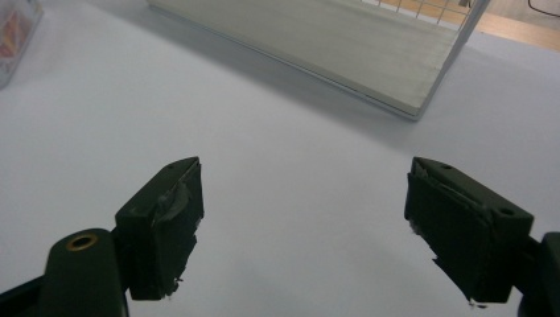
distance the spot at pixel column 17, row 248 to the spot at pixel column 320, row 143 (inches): 9.6
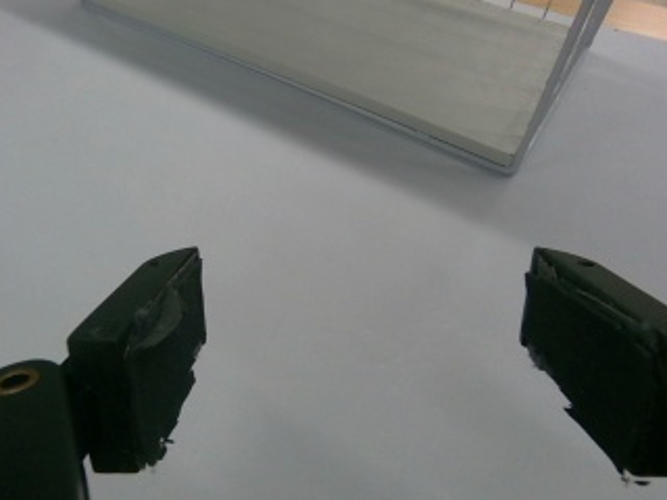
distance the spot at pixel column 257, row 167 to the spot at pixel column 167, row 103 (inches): 3.7
